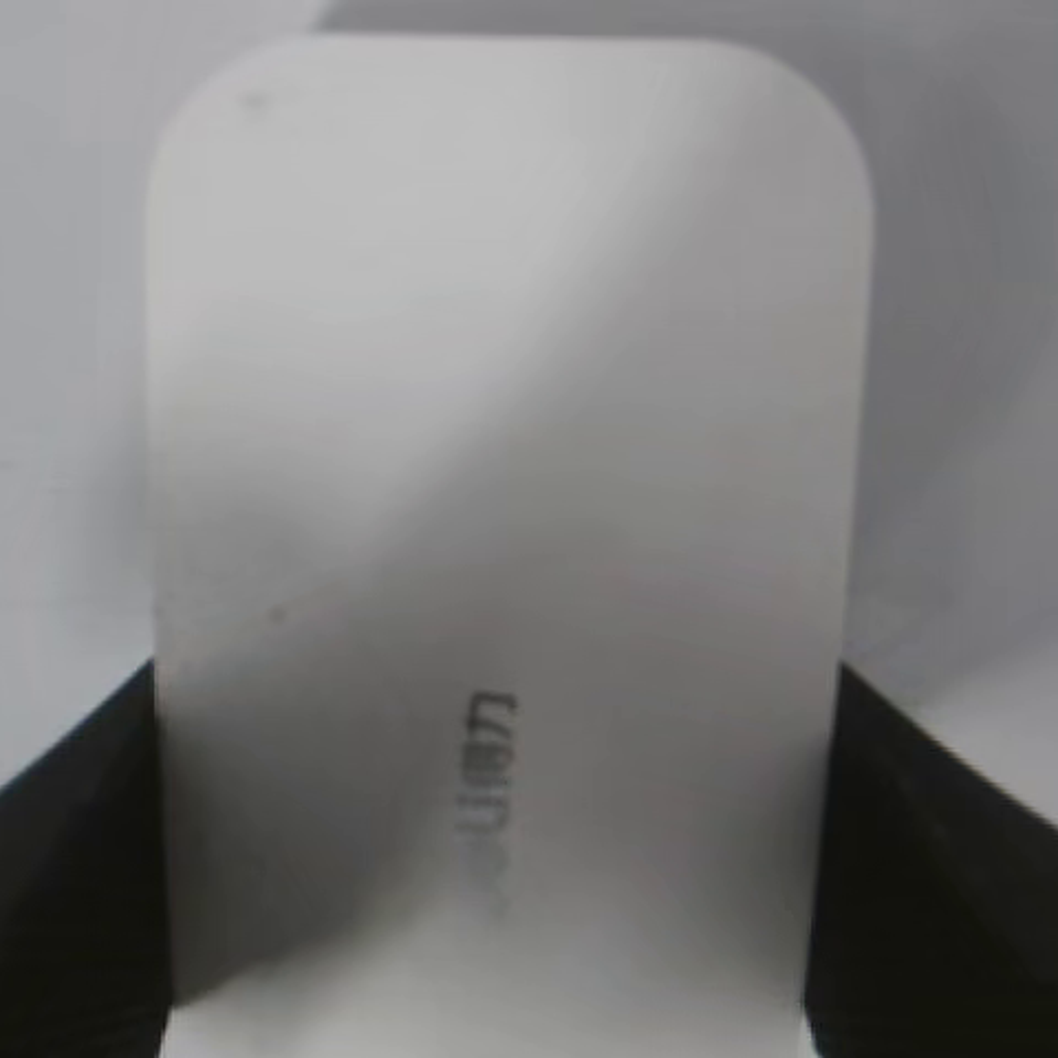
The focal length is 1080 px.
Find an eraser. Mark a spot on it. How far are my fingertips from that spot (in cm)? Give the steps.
Where the fingertips would meet: at (483, 715), depth ≈ 12.1 cm
Eraser: at (512, 508), depth ≈ 9.2 cm
Ahead = object depth - fingertip depth = 9.2 - 12.1 = -2.9 cm
Right of the fingertips ≈ 0.3 cm
Down from the fingertips ≈ -2.4 cm
Straight-line distance = √(ahead² + right² + down²) = √((-2.9)² + 0.3² + (-2.4)²) = 3.8 cm
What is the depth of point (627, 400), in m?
0.090
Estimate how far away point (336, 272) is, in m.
0.089
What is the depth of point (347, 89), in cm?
8.7
